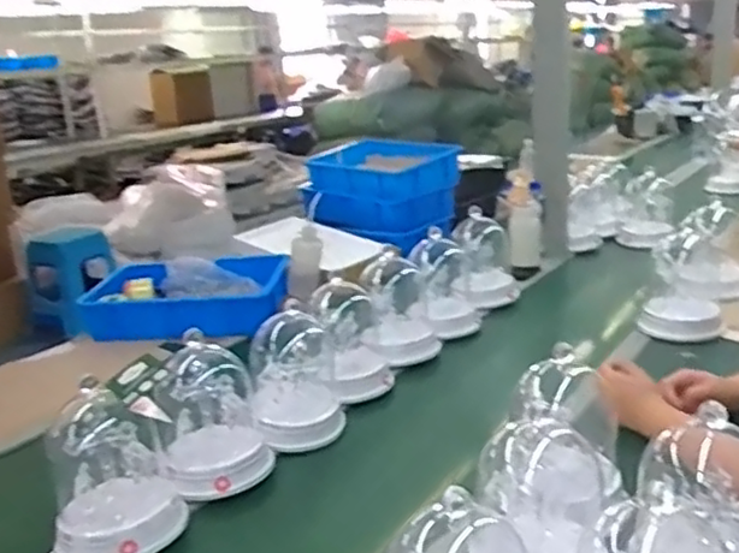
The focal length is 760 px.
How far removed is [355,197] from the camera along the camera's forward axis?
80.86 inches

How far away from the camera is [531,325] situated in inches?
64.58

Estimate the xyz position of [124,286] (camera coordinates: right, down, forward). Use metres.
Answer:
(-0.545, 0.023, 1.695)

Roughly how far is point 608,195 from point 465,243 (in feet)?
2.62

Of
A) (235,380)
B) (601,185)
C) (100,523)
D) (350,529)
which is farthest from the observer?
(601,185)

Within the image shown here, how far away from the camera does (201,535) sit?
0.94 m

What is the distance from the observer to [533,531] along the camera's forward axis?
2.644 ft

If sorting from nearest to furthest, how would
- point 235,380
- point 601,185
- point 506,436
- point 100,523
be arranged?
point 506,436, point 100,523, point 235,380, point 601,185

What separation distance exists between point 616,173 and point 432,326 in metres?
1.22

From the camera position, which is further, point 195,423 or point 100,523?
point 195,423

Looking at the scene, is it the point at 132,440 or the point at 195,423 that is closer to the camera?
the point at 132,440

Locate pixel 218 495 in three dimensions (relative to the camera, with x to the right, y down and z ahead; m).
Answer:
(-0.197, 0.286, 0.992)

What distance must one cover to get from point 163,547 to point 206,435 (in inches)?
7.57

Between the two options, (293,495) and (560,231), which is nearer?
(293,495)

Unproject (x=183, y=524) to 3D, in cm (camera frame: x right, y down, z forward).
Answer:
(-22.1, 29.6, 90.6)

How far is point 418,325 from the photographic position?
4.624ft

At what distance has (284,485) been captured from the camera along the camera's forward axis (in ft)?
3.41

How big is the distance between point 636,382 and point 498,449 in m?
0.40

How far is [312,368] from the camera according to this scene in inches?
44.92

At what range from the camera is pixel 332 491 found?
3.362ft

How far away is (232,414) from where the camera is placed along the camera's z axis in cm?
109.0

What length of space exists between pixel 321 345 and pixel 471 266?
23.12 inches

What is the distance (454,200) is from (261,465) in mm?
1272
